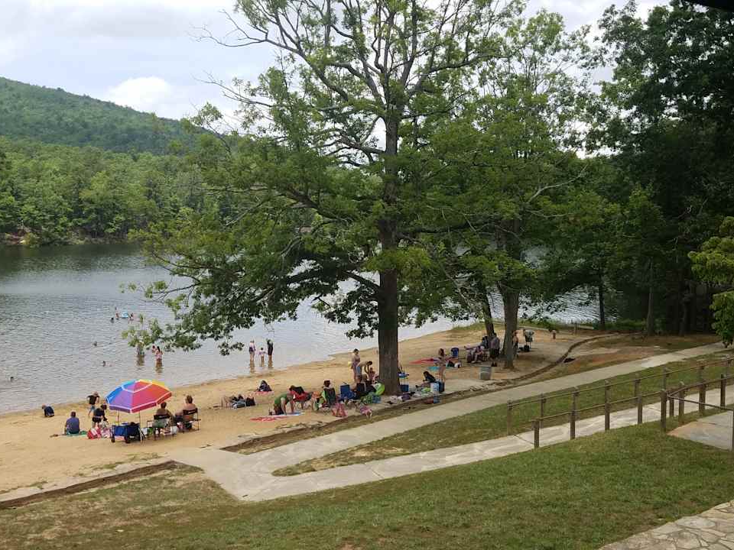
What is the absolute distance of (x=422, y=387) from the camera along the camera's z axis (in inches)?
971

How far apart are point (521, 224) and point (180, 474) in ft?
65.7

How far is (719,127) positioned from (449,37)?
13742mm

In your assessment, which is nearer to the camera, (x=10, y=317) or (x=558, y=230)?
(x=558, y=230)

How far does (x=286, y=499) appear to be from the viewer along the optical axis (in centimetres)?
1228

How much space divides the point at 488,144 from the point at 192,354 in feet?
84.0

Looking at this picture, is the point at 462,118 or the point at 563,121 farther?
the point at 563,121

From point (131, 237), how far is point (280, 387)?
10.4 m

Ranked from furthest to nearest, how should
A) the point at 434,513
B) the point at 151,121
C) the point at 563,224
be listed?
the point at 563,224
the point at 151,121
the point at 434,513

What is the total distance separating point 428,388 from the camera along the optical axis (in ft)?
80.2

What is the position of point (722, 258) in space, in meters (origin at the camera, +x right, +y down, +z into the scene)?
(8.23, -0.38, 15.63)

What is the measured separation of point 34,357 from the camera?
3849 cm

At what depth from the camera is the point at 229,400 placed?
2648cm

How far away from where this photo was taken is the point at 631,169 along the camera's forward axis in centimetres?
3326

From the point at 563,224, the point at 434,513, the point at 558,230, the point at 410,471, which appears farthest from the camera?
the point at 558,230

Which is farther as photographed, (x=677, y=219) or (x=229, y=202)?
(x=677, y=219)

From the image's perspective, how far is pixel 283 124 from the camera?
68.7ft

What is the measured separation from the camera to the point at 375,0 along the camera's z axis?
72.5 ft

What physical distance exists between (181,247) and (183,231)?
0.69 meters

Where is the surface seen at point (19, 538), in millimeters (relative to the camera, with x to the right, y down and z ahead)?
(-5605, 4248, 10755)

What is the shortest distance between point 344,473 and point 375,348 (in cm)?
2853

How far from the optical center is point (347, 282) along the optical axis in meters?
65.7

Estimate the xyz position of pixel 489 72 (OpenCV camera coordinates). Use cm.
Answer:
(543, -895, 2975)
